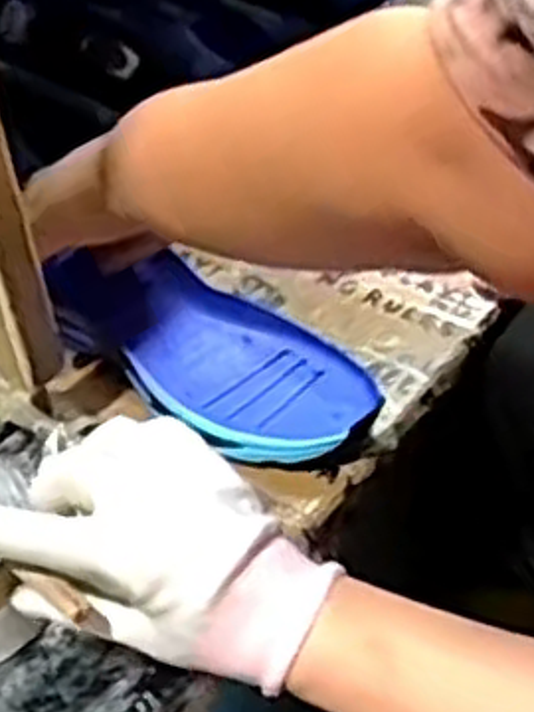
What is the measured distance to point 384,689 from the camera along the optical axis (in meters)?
0.425

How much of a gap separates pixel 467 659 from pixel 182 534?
0.117 metres

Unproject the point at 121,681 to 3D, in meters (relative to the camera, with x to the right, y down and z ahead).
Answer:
(-0.062, 0.137, 0.481)

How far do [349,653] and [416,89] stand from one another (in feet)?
0.664

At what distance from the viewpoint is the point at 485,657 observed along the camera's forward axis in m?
0.414

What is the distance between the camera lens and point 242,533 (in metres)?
0.447

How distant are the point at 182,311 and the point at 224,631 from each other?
0.229 metres

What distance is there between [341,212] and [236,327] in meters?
0.211

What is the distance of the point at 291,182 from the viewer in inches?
16.79

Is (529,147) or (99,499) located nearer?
(529,147)

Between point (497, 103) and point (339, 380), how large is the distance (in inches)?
9.56

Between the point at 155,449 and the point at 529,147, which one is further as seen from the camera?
the point at 155,449

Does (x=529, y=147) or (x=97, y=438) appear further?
(x=97, y=438)

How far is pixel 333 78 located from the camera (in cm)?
40.6

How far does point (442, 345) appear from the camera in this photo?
2.030 ft

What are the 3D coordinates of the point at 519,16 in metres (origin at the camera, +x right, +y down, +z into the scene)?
(0.074, -0.097, 0.356)

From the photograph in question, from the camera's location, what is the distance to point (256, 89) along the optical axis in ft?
1.429

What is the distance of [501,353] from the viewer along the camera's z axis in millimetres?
617

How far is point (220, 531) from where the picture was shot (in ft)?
1.462

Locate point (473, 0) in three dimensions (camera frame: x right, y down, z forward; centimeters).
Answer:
(6.2, -10.4, 36.7)

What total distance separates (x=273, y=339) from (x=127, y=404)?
3.28 inches
